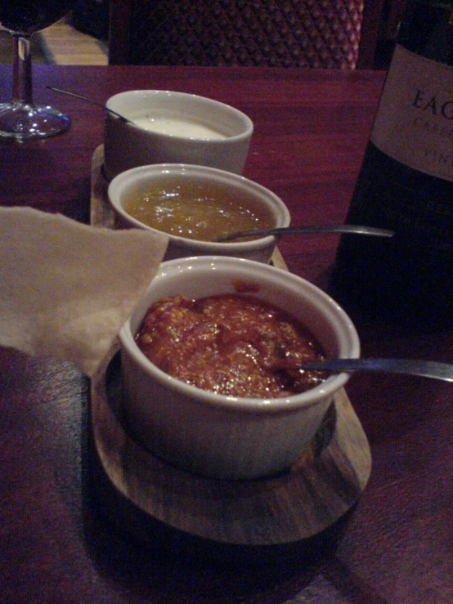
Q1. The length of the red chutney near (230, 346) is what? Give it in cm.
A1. 6.7 cm.

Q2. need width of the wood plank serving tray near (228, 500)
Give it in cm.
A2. 9.2 cm.

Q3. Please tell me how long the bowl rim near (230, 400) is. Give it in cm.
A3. 7.6 cm.

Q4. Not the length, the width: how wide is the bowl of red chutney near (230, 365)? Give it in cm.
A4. 8.3 cm.

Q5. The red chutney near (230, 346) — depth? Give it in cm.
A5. 32.4 cm.

